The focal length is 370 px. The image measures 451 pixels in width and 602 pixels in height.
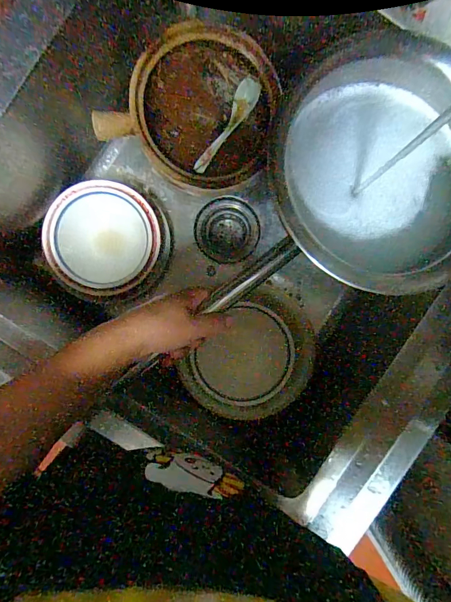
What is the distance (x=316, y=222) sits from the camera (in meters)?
0.450

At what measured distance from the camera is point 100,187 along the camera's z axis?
21.65 inches

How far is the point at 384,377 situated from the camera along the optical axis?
1.377 feet

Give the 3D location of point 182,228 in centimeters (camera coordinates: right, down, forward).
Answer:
(-7.4, -12.2, 62.9)

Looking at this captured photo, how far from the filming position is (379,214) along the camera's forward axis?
448 millimetres

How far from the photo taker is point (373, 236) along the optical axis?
17.78 inches

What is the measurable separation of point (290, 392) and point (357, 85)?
1.215 feet

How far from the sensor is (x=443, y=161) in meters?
0.442

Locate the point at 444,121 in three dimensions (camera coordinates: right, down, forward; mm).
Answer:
(259, -211, 438)

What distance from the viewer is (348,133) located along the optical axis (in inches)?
17.38

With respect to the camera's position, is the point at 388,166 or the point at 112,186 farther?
the point at 112,186

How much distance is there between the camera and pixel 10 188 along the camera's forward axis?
0.466 m

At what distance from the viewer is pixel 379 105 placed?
1.434 feet

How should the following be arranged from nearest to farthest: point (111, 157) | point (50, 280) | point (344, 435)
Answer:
point (344, 435) → point (50, 280) → point (111, 157)

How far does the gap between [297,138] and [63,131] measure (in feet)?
1.057

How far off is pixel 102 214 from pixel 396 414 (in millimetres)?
492

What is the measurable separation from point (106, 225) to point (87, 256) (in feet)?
0.187

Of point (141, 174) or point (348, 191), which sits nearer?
point (348, 191)

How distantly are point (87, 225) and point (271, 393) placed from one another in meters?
0.376

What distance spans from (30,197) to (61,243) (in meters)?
0.076

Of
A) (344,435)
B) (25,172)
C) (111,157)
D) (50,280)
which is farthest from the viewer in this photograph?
(111,157)

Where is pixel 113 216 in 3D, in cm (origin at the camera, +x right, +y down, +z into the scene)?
(-17.8, -13.4, 59.2)

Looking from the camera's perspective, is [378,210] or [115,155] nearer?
[378,210]
